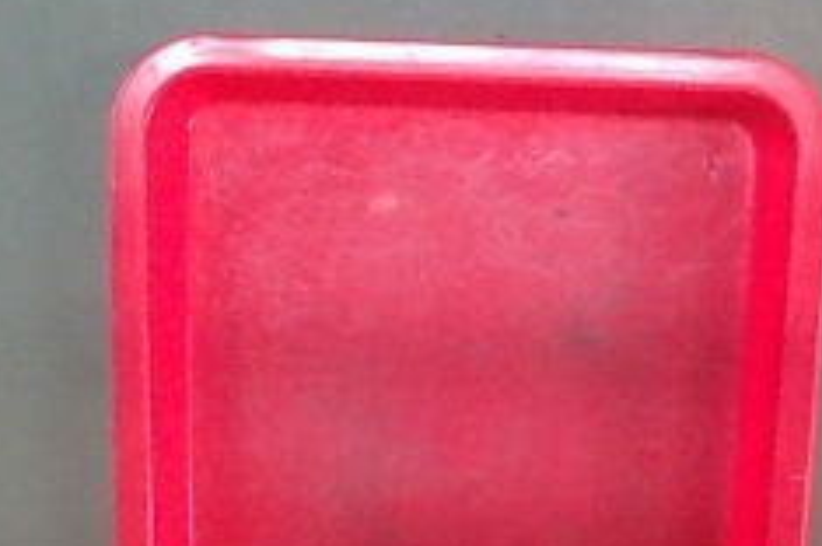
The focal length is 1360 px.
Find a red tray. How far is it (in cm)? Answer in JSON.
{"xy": [463, 309], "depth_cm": 52.9}
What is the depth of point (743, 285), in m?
0.53
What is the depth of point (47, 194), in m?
0.52
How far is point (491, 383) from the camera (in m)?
0.54
